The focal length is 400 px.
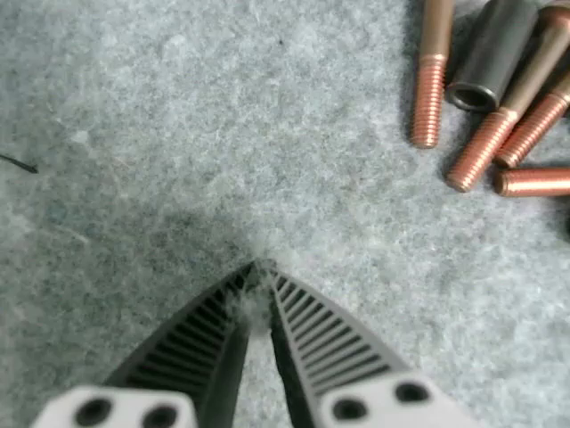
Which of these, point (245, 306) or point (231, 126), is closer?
point (245, 306)

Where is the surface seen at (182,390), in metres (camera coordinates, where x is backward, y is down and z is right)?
(-0.082, 0.036, -0.021)

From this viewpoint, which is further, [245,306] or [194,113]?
[194,113]

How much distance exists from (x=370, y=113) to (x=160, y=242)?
8.1 cm

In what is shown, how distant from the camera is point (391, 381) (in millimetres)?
77

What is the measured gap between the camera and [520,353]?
13.0 centimetres

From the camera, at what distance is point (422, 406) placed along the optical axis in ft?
0.23

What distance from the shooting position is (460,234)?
0.13 metres

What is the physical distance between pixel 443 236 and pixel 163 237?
0.299 feet

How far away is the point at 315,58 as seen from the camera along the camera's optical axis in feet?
0.44

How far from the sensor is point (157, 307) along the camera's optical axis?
12.9 cm

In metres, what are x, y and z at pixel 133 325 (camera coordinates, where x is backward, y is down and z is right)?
(-0.129, 0.035, -0.048)

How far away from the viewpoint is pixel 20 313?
128 mm

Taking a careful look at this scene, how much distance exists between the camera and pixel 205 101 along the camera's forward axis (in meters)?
0.13

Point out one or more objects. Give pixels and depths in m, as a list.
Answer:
- sleeve (492, 54): 0.123 m
